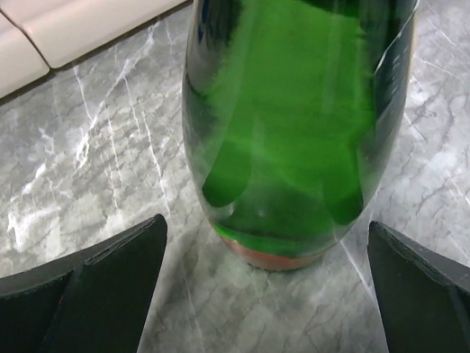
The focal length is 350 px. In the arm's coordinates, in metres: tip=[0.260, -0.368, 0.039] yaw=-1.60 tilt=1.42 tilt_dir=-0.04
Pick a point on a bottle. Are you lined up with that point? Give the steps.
Bottle: pixel (295, 79)
Going straight down, the gripper lands at: (265, 227)
Error right in the picture ≈ 0.002 m
Error up in the picture ≈ -0.004 m
Picture right, in the arm's axes = (cos(yaw), sin(yaw)) = (cos(-1.60), sin(-1.60)) = (-0.029, -1.000)
Picture up, in the arm's axes = (-sin(yaw), cos(yaw)) = (1.000, -0.029)
Move = error right × picture right + error up × picture up = 0.002 × (-0.029, -1.000) + (-0.004) × (1.000, -0.029) = (-0.004, -0.002) m
Target = tip + move = (0.260, -0.368) + (-0.004, -0.002) = (0.256, -0.370) m
Distance to move = √((-0.004)² + (-0.002)²) = 0.004 m
Lined up (within 0.02 m)? 0.004 < 0.02, so yes
